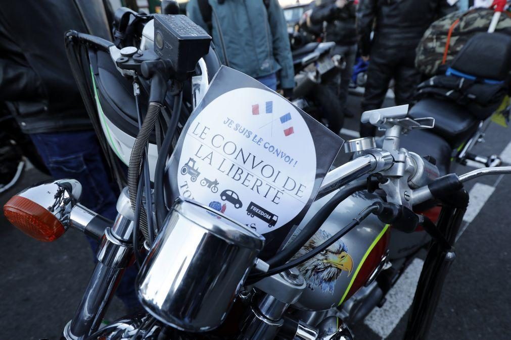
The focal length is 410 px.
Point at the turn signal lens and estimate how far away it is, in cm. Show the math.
Pixel: (33, 219)
Endpoints: (5, 203), (61, 235)
Apparent size = √((61 - 5)² + (235 - 203)²) = 64 px
Real size ≈ 8.6 cm
Depth = focal length × real size / apparent size = 410 × 8.6 / 64 = 55.1 cm
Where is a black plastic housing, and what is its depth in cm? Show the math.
Pixel: (180, 42)
Endpoints: (161, 14), (194, 68)
Apparent size = √((194 - 161)² + (68 - 14)²) = 63 px
Real size ≈ 7.4 cm
Depth = focal length × real size / apparent size = 410 × 7.4 / 63 = 48.2 cm
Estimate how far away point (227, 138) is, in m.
0.478
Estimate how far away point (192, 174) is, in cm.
47.6
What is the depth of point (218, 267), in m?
0.396
